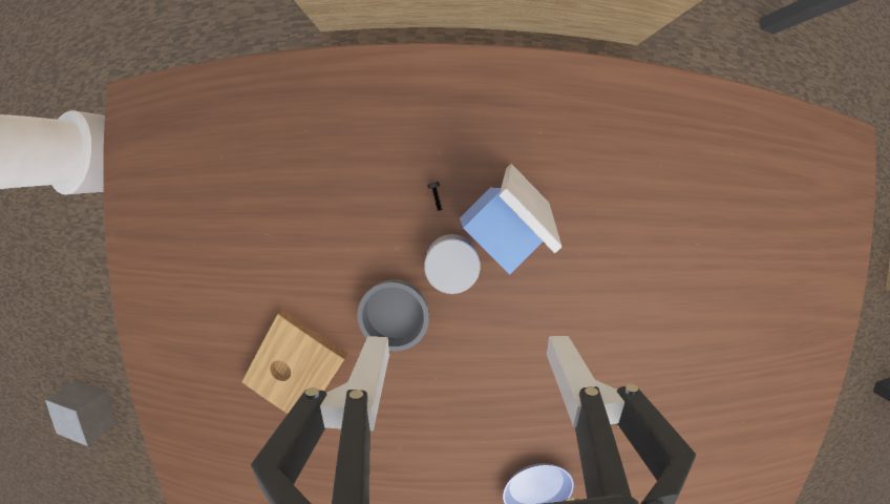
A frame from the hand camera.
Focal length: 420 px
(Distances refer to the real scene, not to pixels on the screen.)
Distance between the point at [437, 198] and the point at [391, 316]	4 inches
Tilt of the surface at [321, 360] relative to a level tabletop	0 degrees
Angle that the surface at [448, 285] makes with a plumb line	90 degrees
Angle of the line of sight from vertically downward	9 degrees
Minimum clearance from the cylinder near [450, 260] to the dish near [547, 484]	8 inches
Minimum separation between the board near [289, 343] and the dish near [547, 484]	8 inches
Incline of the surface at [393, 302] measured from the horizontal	0 degrees
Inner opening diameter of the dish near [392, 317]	2 inches
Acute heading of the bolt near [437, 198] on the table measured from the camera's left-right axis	76 degrees
